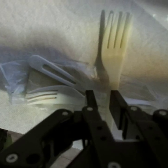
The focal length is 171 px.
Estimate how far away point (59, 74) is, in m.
0.15
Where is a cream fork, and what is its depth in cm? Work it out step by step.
Position in the image: (113, 59)
Endpoints: (108, 75), (121, 11)
Apparent size = √((121 - 108)² + (75 - 11)²) = 65 px
Physical size ≈ 5.2 cm
Distance from the camera = focal length × physical size / apparent size = 171 × 5.2 / 65 = 13.7 cm
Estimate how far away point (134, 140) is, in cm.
10.4
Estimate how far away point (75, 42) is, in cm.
13.7
